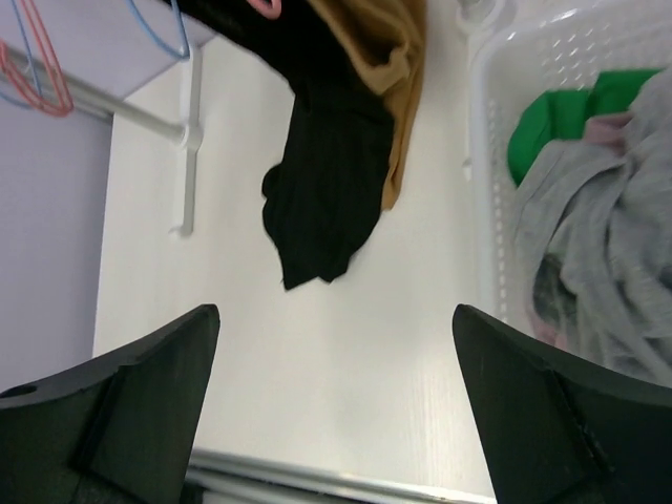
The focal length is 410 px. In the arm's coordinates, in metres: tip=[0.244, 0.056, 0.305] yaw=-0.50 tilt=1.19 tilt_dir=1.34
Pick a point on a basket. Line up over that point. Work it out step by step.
Basket: at (557, 51)
Where the gripper would land: (514, 336)
Gap right in the image ≈ 0.073 m
Gap up in the image ≈ 0.220 m
Image right, in the arm's axes = (cos(yaw), sin(yaw)) = (cos(-0.50), sin(-0.50)) = (0.878, -0.479)
Image up, in the arm's axes = (-sin(yaw), cos(yaw)) = (0.479, 0.878)
Move = gap right · image right + gap up · image up = 0.073 · (0.878, -0.479) + 0.220 · (0.479, 0.878) = (0.169, 0.158) m
Goal = tip + move = (0.244, 0.056) + (0.169, 0.158) = (0.413, 0.214) m
Length of the move = √(0.169² + 0.158²) = 0.231 m
Lined up before the move (within 0.02 m)? 0.231 ≥ 0.02, so no
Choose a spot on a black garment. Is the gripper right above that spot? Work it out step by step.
Black garment: at (322, 193)
Where the gripper would land: (514, 336)
Gap right in the image ≈ -0.206 m
Gap up in the image ≈ 0.183 m
Image right, in the arm's axes = (cos(yaw), sin(yaw)) = (cos(-0.50), sin(-0.50)) = (0.878, -0.479)
Image up, in the arm's axes = (-sin(yaw), cos(yaw)) = (0.479, 0.878)
Move = gap right · image right + gap up · image up = -0.206 · (0.878, -0.479) + 0.183 · (0.479, 0.878) = (-0.093, 0.259) m
Goal = tip + move = (0.244, 0.056) + (-0.093, 0.259) = (0.151, 0.315) m
Length of the move = √((-0.093)² + 0.259²) = 0.275 m
Lined up (within 0.02 m)? 0.275 ≥ 0.02, so no
